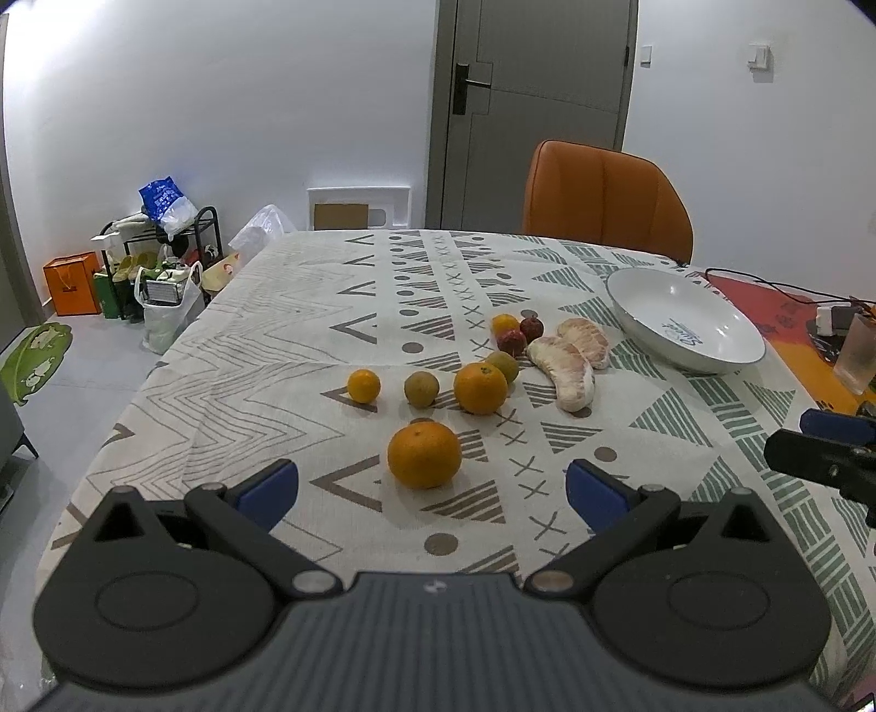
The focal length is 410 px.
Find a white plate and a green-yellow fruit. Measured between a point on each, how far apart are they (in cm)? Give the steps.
White plate: at (670, 315), depth ≈ 45.1 cm
Green-yellow fruit: at (421, 386), depth ≈ 29.5 cm
Difference across the image ≈ 31.9 cm
Depth difference = 45.1 − 29.5 = 15.6 cm
Straight-line distance = √(difference across the image² + depth difference²) = √(31.9² + 15.6²) = 35.5 cm
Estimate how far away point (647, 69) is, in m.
1.238
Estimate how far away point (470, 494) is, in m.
0.240
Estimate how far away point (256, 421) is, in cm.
27.4
